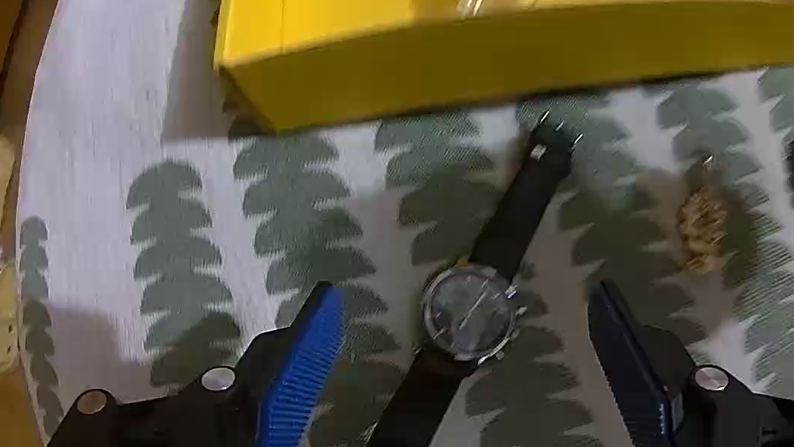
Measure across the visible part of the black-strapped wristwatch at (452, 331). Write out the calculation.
Actual span ≈ 3.3 cm
Edges: (421, 312), (493, 356)
Span in pixels = √((493 - 421)² + (356 - 312)²) = 84 px
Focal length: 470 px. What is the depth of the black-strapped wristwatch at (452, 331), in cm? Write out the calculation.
Distance = focal length · actual span / span in pixels = 470 · 3.3 / 84 = 18.5 cm
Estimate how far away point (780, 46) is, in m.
0.184
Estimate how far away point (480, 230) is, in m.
0.192
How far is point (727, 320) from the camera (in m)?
0.181
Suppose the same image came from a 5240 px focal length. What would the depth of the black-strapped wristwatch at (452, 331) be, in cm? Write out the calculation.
Distance = focal length · actual span / span in pixels = 5240 · 3.3 / 84 = 205.9 cm
